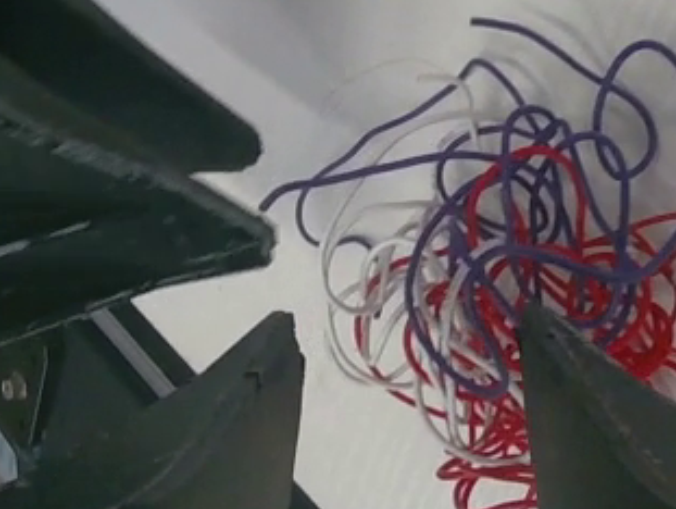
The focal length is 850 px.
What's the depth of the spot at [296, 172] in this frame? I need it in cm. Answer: 28 cm
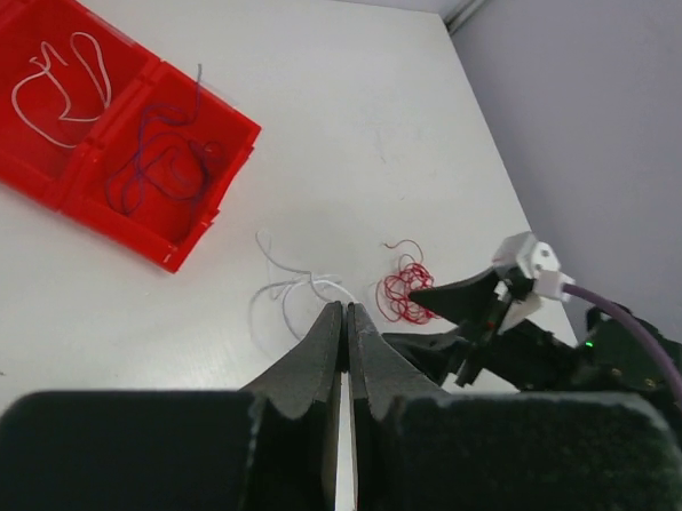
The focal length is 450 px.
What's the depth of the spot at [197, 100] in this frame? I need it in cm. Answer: 48 cm
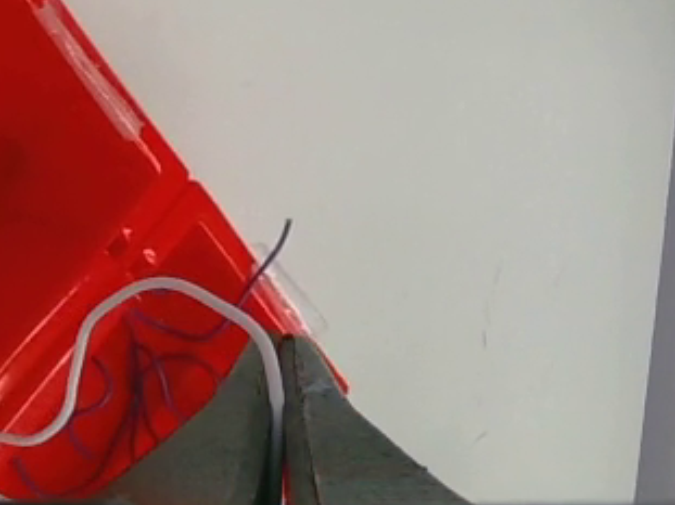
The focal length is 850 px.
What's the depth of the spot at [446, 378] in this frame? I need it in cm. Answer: 54 cm
